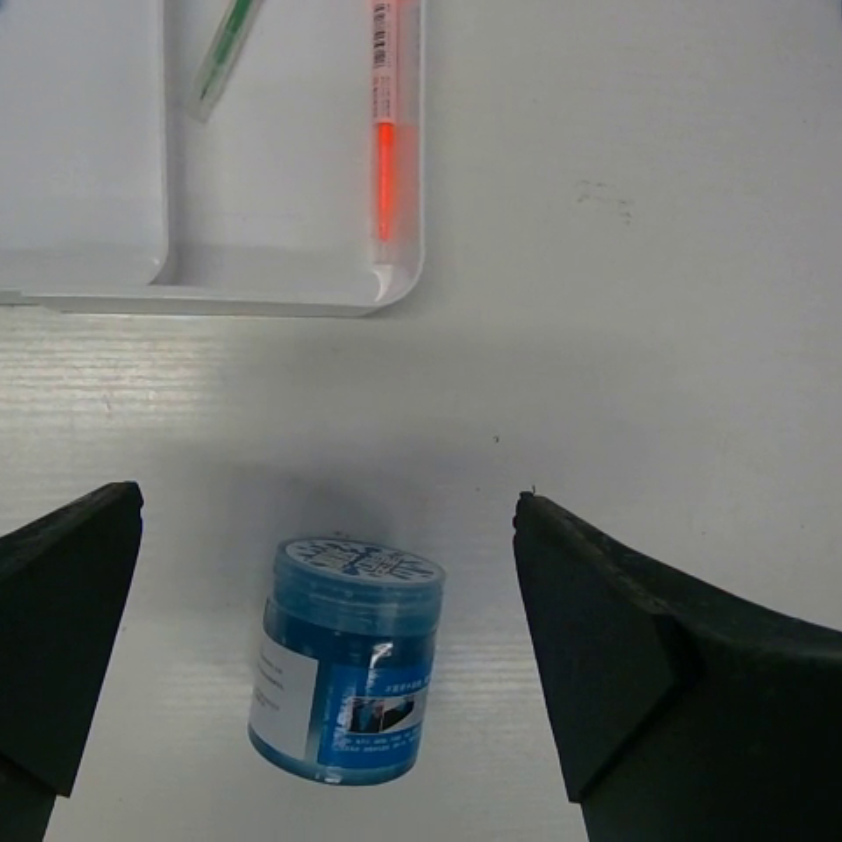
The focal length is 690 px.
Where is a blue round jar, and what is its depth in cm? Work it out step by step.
Location: (353, 609)
Endpoints: (260, 650), (430, 675)
Apparent span = √((430 − 260)² + (675 − 650)²) = 172 px
Real span ≈ 6.0 cm
Depth = focal length × real span ÷ apparent span = 690 × 6.0 ÷ 172 = 24.1 cm
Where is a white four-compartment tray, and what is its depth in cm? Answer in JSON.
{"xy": [13, 156], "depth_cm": 25.4}
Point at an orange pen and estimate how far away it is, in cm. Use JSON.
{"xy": [383, 211], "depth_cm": 27.5}
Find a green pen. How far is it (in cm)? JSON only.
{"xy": [232, 34], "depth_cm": 26.4}
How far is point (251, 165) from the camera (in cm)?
26.9
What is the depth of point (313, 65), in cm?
27.0
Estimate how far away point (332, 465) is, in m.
0.28
